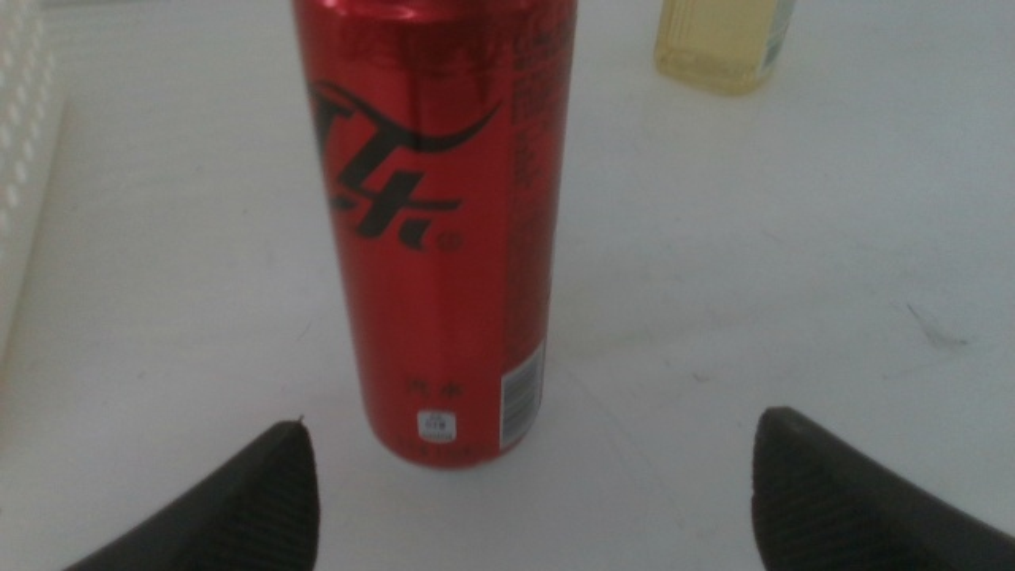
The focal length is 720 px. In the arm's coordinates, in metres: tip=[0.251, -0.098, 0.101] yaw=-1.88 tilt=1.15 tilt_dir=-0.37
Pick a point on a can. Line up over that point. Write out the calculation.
Can: at (436, 222)
Where the gripper would land: below the picture
Error right in the picture ~ -0.018 m
Error up in the picture ~ 0.050 m
Picture right, in the arm's axes = (cos(yaw), sin(yaw)) = (cos(-1.88), sin(-1.88)) = (-0.304, -0.953)
Picture up, in the arm's axes = (-sin(yaw), cos(yaw)) = (0.953, -0.304)
Move = error right * picture right + error up * picture up = -0.018 * (-0.304, -0.953) + 0.050 * (0.953, -0.304) = (0.053, 0.002) m
Goal = tip + move = (0.251, -0.098) + (0.053, 0.002) = (0.304, -0.096) m
Distance to move = sqrt(0.053**2 + 0.002**2) = 0.053 m
Lined up before the move (within 0.02 m)? 0.053 >= 0.02, so no
